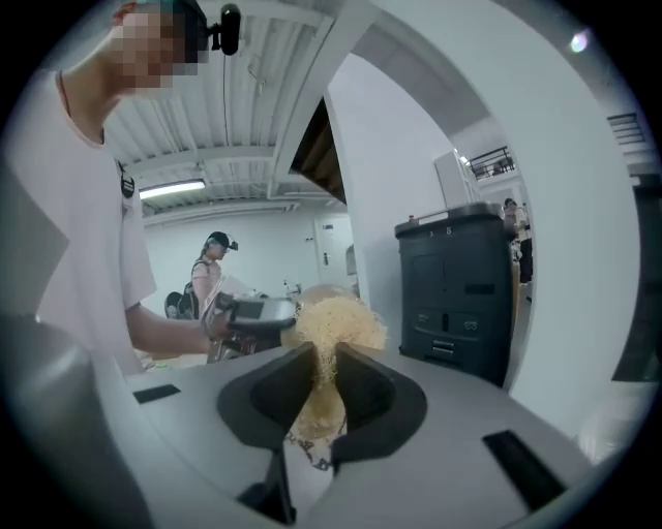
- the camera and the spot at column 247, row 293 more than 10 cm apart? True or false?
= true
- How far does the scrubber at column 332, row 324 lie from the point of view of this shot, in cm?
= 10.7
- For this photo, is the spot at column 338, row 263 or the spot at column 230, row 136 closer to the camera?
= spot at column 230, row 136
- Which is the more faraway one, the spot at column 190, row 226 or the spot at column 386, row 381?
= spot at column 190, row 226
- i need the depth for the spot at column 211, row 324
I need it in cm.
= 17.5
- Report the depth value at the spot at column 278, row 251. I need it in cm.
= 324.9
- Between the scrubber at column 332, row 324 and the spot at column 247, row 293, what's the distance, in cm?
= 16.5
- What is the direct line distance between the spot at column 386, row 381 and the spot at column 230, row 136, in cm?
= 229.3
